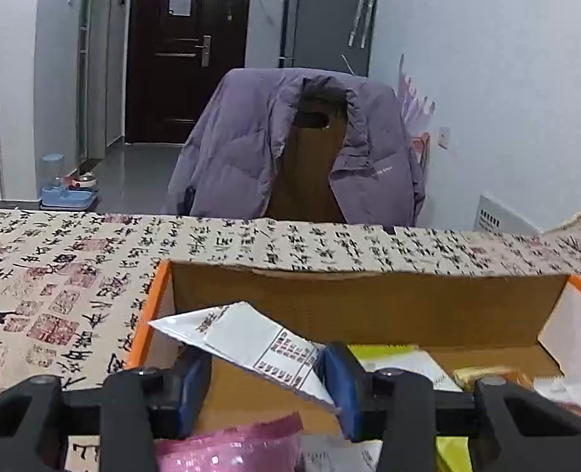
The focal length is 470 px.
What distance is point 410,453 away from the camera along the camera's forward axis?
0.229ft

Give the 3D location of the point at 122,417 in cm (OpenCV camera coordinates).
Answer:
(-3.1, 3.3, 7.8)

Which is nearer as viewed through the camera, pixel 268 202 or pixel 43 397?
pixel 43 397

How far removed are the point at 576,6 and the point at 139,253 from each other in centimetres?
123.1

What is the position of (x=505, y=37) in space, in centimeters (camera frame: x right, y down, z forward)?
(72.3, -66.0, 135.0)

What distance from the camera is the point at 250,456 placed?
183mm

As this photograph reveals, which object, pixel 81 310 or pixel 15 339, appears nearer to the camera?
pixel 15 339

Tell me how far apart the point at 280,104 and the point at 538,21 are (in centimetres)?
84.2

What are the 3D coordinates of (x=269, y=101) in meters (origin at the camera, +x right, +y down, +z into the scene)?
(-0.048, -0.319, 1.081)

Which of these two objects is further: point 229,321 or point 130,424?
point 229,321

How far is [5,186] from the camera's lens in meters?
2.37

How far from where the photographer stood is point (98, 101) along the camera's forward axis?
3556 mm

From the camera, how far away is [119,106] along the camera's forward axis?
4.28 meters

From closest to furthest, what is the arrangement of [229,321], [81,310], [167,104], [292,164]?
[229,321]
[81,310]
[292,164]
[167,104]

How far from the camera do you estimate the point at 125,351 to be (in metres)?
0.31

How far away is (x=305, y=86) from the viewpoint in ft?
3.50

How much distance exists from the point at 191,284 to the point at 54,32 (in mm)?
2796

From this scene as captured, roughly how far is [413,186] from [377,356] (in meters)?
0.93

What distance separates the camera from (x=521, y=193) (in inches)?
51.31

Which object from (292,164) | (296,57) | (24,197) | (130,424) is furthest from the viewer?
(296,57)

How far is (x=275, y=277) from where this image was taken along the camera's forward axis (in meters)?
0.31

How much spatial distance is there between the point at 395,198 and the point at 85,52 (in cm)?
304.8

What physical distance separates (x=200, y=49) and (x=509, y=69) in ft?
11.73
